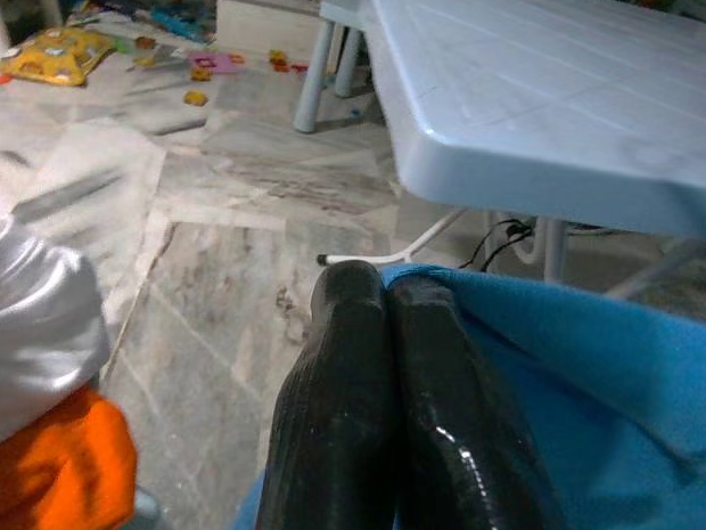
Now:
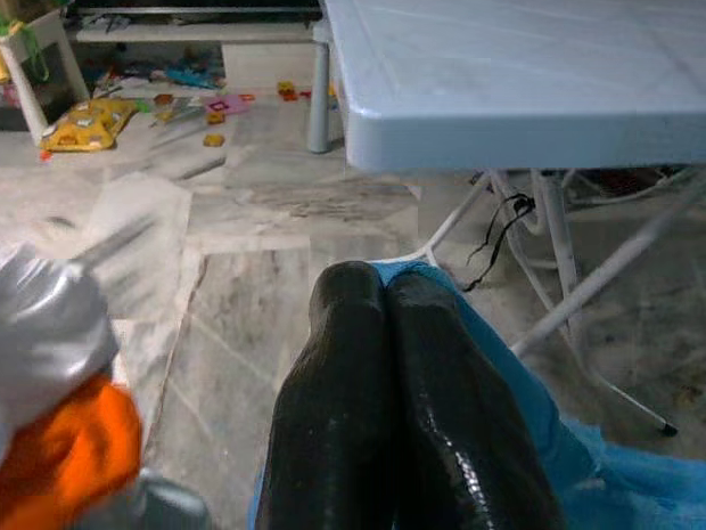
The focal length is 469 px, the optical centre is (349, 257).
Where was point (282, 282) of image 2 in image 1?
[252, 262]
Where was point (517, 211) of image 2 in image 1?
[509, 236]
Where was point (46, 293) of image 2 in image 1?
[38, 285]
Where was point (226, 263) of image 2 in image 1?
[194, 234]
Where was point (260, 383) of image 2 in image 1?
[217, 367]
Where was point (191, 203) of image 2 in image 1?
[164, 162]
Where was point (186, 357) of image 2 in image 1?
[141, 328]
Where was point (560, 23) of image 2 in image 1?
[609, 64]
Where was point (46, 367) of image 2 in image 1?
[30, 377]
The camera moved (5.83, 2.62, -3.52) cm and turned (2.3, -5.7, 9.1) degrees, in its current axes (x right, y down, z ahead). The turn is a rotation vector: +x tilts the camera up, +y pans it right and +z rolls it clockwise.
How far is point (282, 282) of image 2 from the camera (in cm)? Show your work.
Same point in image 1: (252, 262)
Lens distortion: small
With the camera's turn undone = (252, 262) rotated by (-2.3, 5.7, -9.1) degrees = (303, 292)
Shift in x = 303 - 282 = 21 px
Pixels from centre = 303 - 349 = -46 px
Depth = (focal length * move right - pixels from centre * move ahead) / shift = (469 * 5.83 - (-46) * (-3.52)) / 21 = (2734.27 - 161.92) / 21 = 2572.35 / 21 = 122.5 cm
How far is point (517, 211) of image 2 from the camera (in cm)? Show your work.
Same point in image 1: (509, 236)
Lens distortion: small
With the camera's turn undone = (509, 236) rotated by (-2.3, 5.7, -9.1) degrees = (558, 225)
Shift in x = 558 - 517 = 41 px
Pixels from centre = 558 - 349 = 209 px
Depth = (focal length * move right - pixels from centre * move ahead) / shift = (469 * 5.83 - 209 * (-3.52)) / 41 = (2734.27 - (-735.68)) / 41 = 3469.95 / 41 = 84.6 cm
